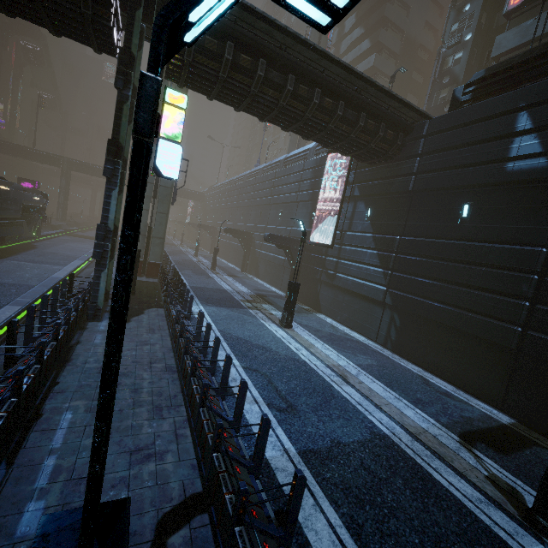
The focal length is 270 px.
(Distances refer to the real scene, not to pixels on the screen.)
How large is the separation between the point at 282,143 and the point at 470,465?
67211 mm

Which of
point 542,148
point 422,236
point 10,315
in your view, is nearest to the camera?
point 542,148

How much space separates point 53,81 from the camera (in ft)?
237

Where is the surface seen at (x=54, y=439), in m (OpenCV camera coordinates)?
(-4.01, 3.03, 5.01)

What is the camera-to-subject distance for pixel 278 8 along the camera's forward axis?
7106 centimetres

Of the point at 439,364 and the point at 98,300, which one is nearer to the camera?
the point at 98,300

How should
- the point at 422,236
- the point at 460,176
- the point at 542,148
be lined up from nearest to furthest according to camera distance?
the point at 542,148 < the point at 460,176 < the point at 422,236

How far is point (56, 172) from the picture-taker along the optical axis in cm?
7844

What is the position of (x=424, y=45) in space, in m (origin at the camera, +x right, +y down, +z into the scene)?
(20.98, -31.86, 38.25)

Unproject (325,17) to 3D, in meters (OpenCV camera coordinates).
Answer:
(0.29, -1.45, 1.55)

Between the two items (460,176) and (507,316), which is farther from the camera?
(460,176)

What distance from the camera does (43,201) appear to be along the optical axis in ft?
94.5

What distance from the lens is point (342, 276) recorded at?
18.0 metres

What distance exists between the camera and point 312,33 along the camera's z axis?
32.4 meters

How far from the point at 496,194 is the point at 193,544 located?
14034 millimetres

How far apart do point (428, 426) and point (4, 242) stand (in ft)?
103

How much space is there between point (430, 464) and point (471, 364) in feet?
20.5

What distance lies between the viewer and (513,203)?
1035 centimetres

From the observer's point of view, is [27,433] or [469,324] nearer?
[27,433]

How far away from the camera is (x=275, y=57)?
1088cm

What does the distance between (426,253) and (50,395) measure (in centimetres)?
1447

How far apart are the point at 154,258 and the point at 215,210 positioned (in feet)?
118

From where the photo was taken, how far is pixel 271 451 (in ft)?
19.0
